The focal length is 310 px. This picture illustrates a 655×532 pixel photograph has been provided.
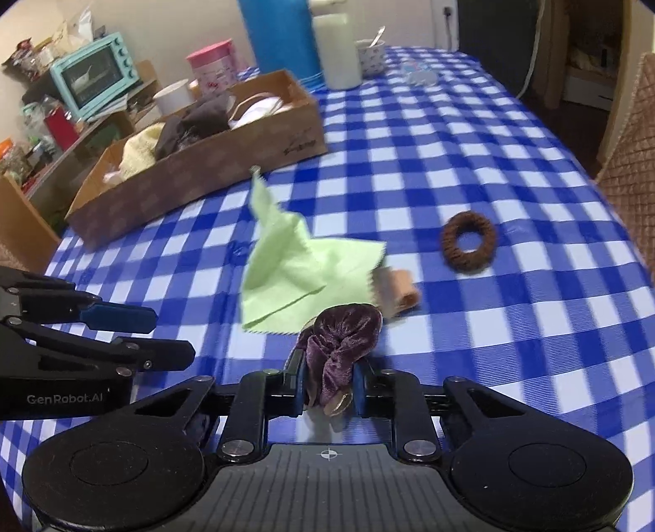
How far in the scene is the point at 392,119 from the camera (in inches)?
15.19

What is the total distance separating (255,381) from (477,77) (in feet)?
2.134

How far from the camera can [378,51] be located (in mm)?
482

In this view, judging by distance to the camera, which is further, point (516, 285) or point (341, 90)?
point (341, 90)

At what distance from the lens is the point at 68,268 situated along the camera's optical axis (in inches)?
13.00

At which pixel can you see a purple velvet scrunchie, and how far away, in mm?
(343, 335), 134 mm

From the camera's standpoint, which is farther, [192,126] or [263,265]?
[192,126]

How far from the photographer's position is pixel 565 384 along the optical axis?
0.146 m

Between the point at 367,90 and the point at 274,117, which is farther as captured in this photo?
the point at 367,90

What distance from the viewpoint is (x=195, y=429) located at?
0.064 m

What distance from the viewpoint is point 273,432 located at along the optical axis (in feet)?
0.548

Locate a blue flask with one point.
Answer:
(279, 33)

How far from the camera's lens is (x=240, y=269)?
0.254 metres

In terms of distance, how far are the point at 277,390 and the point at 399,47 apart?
0.916 meters

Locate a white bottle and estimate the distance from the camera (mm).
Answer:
[336,50], 435 mm

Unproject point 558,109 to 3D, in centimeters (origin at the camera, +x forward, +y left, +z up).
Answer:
(189.6, -200.5, 140.6)

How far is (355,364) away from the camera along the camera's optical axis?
115 mm

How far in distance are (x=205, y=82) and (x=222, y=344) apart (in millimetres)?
534

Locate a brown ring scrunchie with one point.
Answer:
(468, 241)

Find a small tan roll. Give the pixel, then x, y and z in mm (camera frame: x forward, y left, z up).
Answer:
(398,289), at (195, -45, -15)

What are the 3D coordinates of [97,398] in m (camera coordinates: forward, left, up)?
(0.082, 0.084, -0.047)

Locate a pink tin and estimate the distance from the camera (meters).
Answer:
[210, 65], 0.474 meters

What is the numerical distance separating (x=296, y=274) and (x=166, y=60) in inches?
56.23
